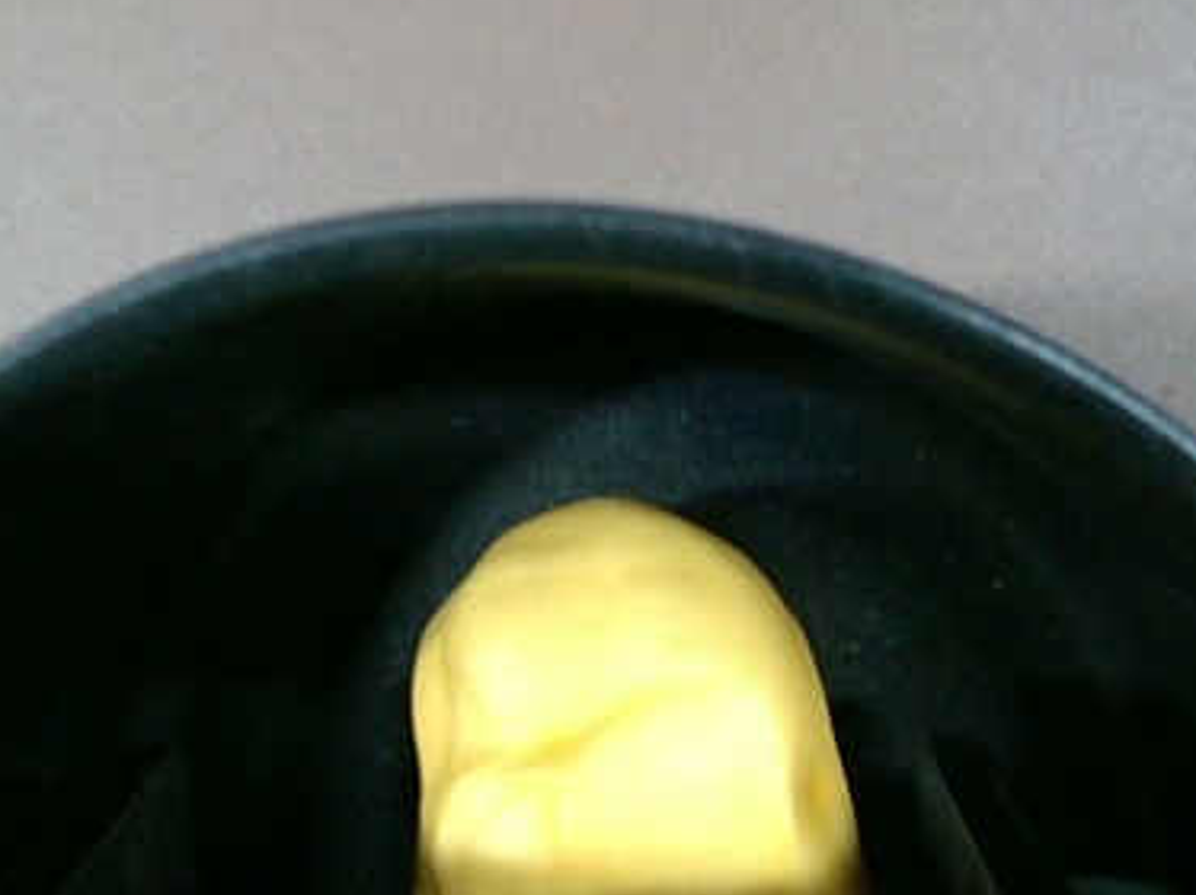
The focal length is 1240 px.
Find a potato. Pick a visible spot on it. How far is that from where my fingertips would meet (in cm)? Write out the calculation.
Where the fingertips would meet: pixel (556, 762), depth ≈ 16.4 cm
Potato: pixel (634, 800), depth ≈ 12.5 cm
Ahead = object depth - fingertip depth = 12.5 - 16.4 = -3.9 cm
Right of the fingertips ≈ 1.0 cm
Down from the fingertips ≈ -1.0 cm
Total distance = sqrt(ahead^2 + right^2 + down^2) = sqrt((-3.9)^2 + 1.0^2 + (-1.0)^2) = 4.1 cm
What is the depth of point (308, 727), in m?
0.172
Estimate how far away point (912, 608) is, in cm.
16.9
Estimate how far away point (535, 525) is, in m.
0.143
